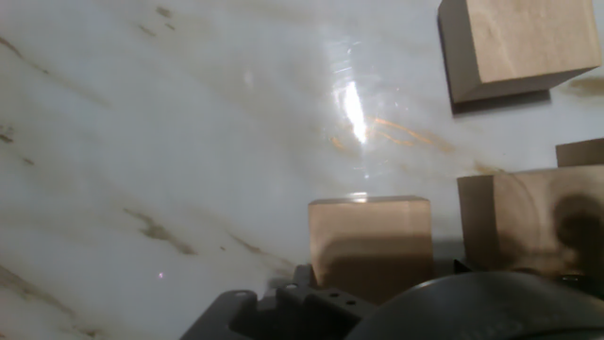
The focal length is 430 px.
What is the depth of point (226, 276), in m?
0.277
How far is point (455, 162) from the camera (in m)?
0.263
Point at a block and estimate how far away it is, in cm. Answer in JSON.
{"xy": [370, 231], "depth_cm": 21.1}
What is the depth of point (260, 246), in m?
0.275
